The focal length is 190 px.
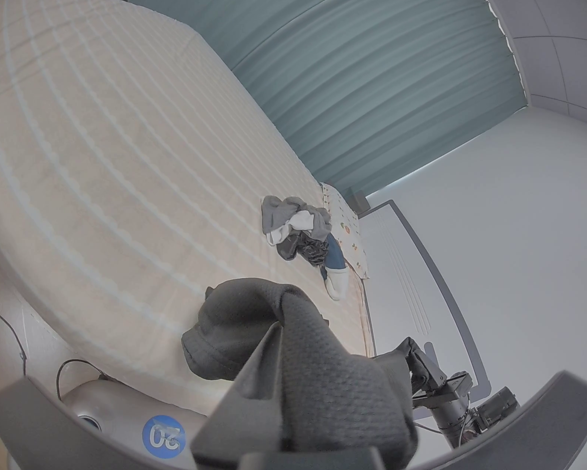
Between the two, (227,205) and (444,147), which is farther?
(444,147)

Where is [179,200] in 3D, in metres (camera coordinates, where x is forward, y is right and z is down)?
(0.352, -0.231, -0.067)

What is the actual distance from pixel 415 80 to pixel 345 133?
0.794 meters

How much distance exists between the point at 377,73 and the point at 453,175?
1053mm

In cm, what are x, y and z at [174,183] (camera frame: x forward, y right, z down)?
(35.6, -24.8, -10.5)

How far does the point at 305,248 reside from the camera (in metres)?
0.677

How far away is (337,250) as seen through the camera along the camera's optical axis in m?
0.755

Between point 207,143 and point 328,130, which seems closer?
point 207,143

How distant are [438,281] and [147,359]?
1130 millimetres

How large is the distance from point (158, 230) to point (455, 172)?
6.275ft

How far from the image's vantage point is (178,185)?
1.193 feet

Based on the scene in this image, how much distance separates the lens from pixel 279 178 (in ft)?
2.819

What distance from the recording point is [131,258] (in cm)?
23.3

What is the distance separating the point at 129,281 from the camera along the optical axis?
0.716 feet

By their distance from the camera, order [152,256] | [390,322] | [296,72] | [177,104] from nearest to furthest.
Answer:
[152,256] < [177,104] < [390,322] < [296,72]

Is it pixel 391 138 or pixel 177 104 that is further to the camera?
pixel 391 138

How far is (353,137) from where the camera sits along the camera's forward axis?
1.557m

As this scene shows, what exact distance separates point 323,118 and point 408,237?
1181 mm

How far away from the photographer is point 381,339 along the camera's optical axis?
826 millimetres

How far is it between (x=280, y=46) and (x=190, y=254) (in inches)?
68.96

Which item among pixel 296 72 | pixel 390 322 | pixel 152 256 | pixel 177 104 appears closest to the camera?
pixel 152 256

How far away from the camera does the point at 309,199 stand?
3.595 feet

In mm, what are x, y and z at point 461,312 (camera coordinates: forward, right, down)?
(655, 746, 353)
